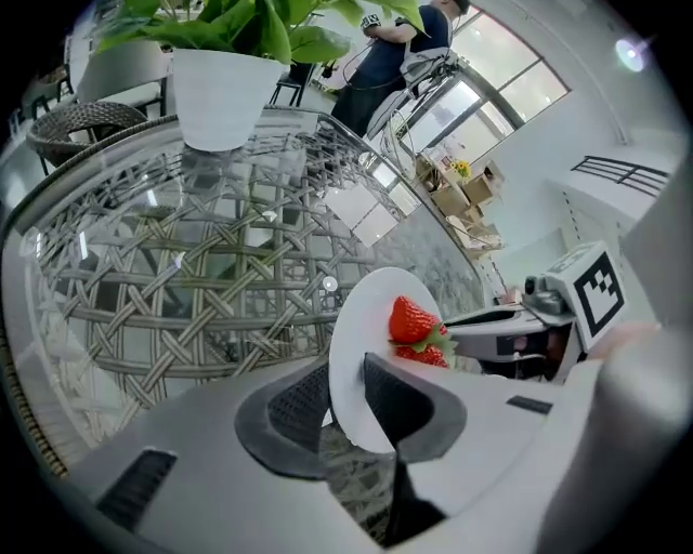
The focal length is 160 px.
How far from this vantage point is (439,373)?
0.062m

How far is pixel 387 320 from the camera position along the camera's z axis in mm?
130

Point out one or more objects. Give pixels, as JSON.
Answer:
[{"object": "white pot", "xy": [222, 99]}]

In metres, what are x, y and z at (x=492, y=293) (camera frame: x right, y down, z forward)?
(3.801, 0.453, 3.507)

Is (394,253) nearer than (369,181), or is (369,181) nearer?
(394,253)

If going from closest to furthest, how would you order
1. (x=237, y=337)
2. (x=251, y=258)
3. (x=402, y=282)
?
(x=237, y=337) < (x=251, y=258) < (x=402, y=282)

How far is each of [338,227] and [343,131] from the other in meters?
0.311

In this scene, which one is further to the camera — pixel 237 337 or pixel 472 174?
pixel 472 174

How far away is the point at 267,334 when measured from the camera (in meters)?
0.104

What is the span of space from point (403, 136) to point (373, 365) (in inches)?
196.44

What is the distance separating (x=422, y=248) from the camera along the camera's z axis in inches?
10.85

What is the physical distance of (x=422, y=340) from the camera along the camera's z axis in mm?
126

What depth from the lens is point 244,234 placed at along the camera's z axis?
120mm

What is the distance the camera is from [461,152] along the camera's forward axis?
2.718 feet

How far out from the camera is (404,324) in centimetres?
12.6

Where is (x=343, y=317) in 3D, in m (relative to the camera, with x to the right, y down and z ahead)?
(-0.003, 0.026, 0.103)

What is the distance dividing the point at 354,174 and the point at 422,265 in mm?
190

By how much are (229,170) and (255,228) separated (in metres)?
0.081
